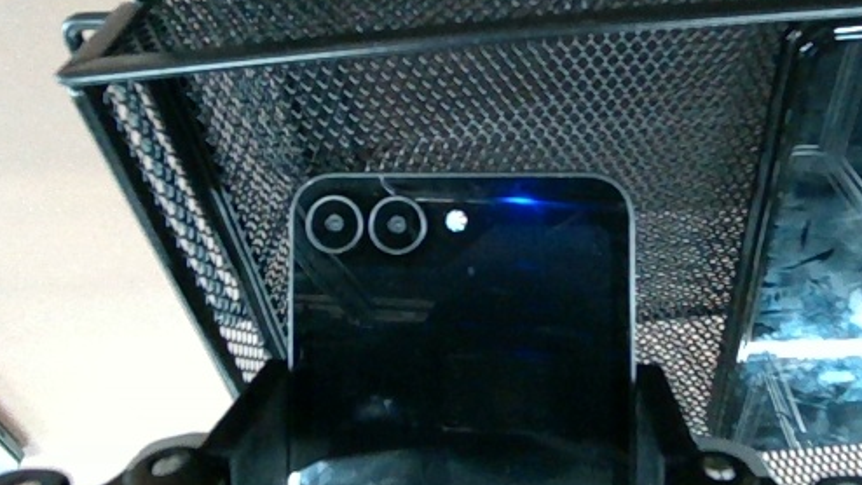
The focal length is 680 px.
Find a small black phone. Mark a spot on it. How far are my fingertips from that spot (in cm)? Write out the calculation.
Where the fingertips would meet: at (469, 389), depth ≈ 16.4 cm
Small black phone: at (461, 306), depth ≈ 14.3 cm
Forward = object depth − fingertip depth = 14.3 − 16.4 = -2.1 cm
Right of the fingertips ≈ 0.0 cm
Down from the fingertips ≈ -2.5 cm
Distance = √(forward² + right² + down²) = √((-2.1)² + 0.0² + (-2.5)²) = 3.3 cm
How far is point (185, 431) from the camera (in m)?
0.429
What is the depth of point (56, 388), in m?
0.394
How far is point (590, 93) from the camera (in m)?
0.155
